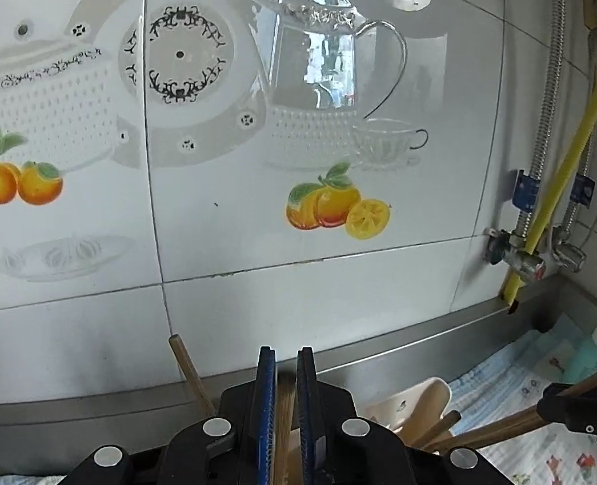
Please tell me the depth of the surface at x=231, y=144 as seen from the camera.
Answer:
Approximately 23.0 centimeters.
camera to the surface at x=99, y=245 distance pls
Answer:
Approximately 21.9 centimeters.
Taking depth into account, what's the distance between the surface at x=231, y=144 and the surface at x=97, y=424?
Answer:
Approximately 26.5 centimeters.
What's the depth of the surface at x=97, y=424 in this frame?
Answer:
Approximately 24.7 centimeters.
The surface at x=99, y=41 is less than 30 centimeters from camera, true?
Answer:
Yes.
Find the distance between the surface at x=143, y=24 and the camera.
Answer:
Approximately 17.2 centimeters.
